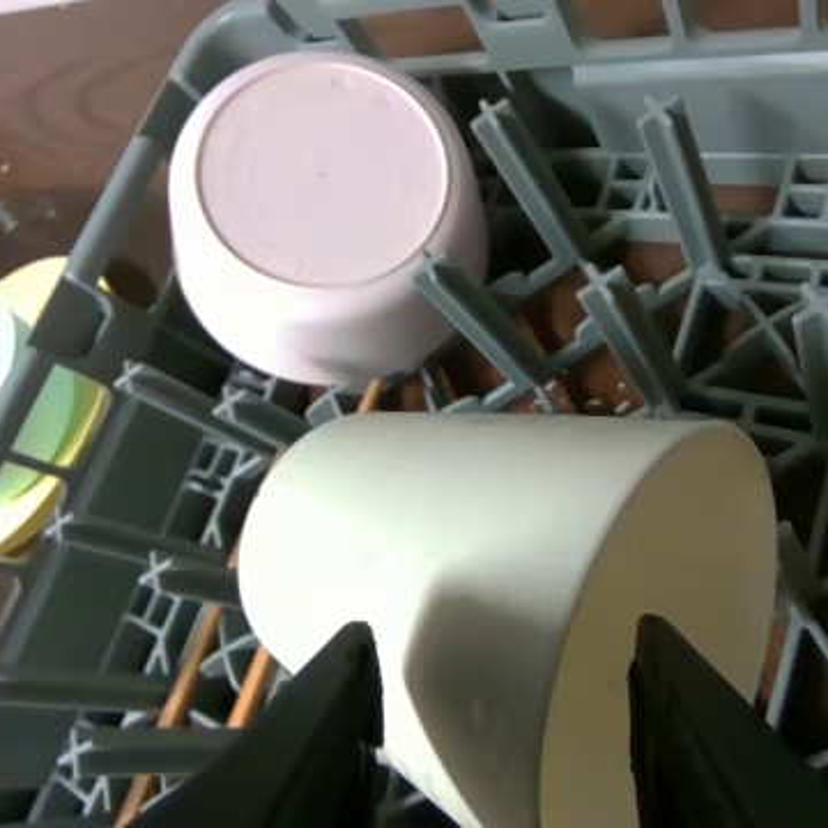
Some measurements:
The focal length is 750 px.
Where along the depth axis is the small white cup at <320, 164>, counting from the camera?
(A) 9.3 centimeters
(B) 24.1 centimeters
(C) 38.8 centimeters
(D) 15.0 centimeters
(B)
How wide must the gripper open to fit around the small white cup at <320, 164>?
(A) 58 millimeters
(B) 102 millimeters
(B)
